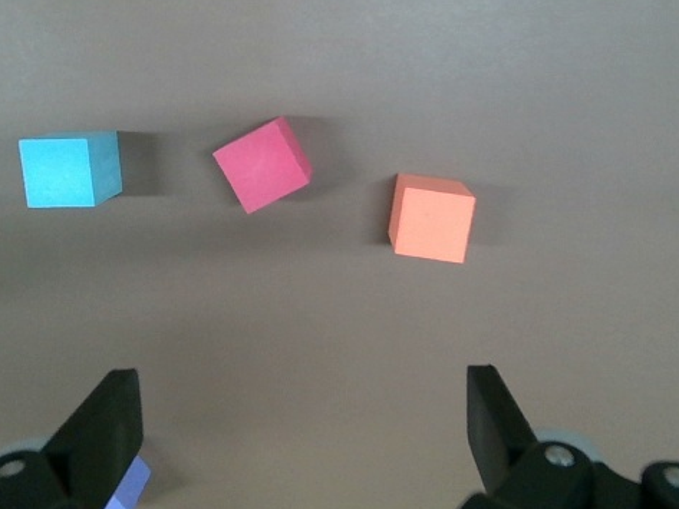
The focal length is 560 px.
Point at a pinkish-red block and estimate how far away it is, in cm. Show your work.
Pixel: (263, 164)
Edge pixels: (248, 133), (281, 196)
Span in the image = sqrt((281 - 248)^2 + (196 - 133)^2) = 71 px
Actual span: about 5.9 cm
Distance from the camera = focal length * actual span / span in the image = 560 * 5.9 / 71 = 46.5 cm
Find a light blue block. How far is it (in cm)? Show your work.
Pixel: (72, 169)
Edge pixels: (67, 132), (74, 206)
Span in the image = sqrt((74 - 67)^2 + (206 - 132)^2) = 74 px
Actual span: about 6.2 cm
Distance from the camera = focal length * actual span / span in the image = 560 * 6.2 / 74 = 46.9 cm
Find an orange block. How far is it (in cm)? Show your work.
Pixel: (432, 207)
Edge pixels: (425, 257), (437, 179)
Span in the image = sqrt((437 - 425)^2 + (257 - 179)^2) = 79 px
Actual span: about 7.0 cm
Distance from the camera = focal length * actual span / span in the image = 560 * 7.0 / 79 = 49.6 cm
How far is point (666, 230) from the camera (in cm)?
52.5
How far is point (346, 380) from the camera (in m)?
0.562
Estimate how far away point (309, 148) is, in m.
0.515
